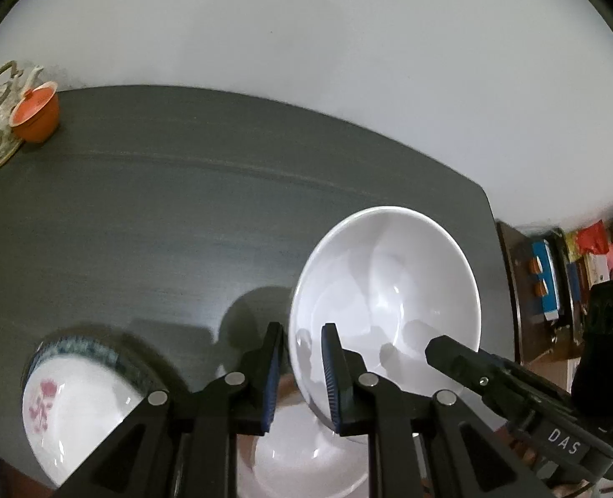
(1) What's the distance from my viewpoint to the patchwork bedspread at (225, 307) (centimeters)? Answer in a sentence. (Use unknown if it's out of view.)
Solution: unknown
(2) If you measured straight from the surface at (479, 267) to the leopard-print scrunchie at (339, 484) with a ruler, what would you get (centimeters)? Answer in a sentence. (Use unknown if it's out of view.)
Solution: unknown
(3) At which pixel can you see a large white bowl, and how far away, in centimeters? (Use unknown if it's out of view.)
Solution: (387, 303), 17.2 cm
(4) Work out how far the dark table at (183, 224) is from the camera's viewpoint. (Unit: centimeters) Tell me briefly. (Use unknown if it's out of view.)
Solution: About 25.0 cm.
